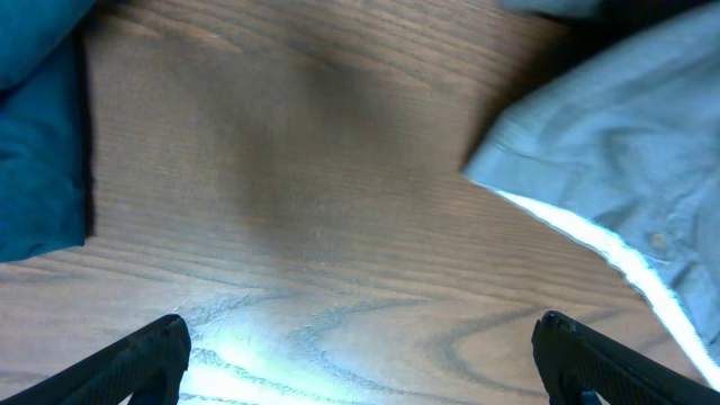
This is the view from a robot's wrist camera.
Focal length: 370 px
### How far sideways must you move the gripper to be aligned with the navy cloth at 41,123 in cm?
Left by 19.3 centimetres.

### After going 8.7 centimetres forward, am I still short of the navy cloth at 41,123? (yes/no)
Yes.

